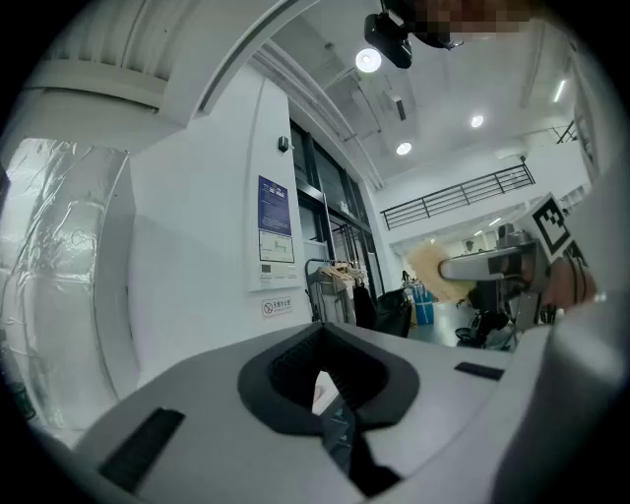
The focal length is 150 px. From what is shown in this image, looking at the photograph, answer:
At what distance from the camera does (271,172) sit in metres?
1.135

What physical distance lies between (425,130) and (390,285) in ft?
15.581

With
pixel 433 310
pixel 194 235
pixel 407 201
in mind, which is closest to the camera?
pixel 194 235

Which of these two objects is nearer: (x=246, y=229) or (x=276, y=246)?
(x=246, y=229)

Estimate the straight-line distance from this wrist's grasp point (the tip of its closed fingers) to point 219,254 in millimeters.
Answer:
807

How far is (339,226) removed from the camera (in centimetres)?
270.7

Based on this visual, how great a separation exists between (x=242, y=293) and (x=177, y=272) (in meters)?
0.356

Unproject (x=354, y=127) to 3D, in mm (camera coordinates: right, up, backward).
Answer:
(1068, 3380, -3284)

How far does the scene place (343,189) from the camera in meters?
3.609

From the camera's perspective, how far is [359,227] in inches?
131.02

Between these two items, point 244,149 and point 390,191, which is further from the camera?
point 390,191

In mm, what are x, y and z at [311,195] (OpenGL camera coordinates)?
(-57, 790, -2015)

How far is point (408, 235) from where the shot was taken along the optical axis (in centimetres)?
421.6

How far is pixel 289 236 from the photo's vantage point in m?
1.131

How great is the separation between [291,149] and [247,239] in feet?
4.183

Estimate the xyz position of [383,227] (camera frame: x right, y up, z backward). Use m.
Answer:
(2.154, 0.747, -4.449)

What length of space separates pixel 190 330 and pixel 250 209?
0.762 m

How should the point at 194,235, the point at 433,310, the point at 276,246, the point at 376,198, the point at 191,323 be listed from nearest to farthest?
the point at 191,323, the point at 194,235, the point at 276,246, the point at 433,310, the point at 376,198

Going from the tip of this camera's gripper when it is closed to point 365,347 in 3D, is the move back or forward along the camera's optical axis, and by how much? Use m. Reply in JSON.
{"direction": "back", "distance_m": 0.042}

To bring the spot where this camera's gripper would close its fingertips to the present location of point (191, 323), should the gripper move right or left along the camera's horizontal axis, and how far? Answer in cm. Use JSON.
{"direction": "left", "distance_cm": 57.0}

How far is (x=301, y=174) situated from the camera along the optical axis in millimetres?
2255

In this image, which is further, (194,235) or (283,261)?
(283,261)

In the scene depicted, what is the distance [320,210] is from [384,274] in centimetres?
280.1

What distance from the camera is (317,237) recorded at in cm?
215.8

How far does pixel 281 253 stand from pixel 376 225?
3.726 meters

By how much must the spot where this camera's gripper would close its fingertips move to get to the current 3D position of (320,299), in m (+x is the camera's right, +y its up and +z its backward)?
(0.034, -0.370, -1.149)

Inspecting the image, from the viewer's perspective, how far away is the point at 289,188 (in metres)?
1.288
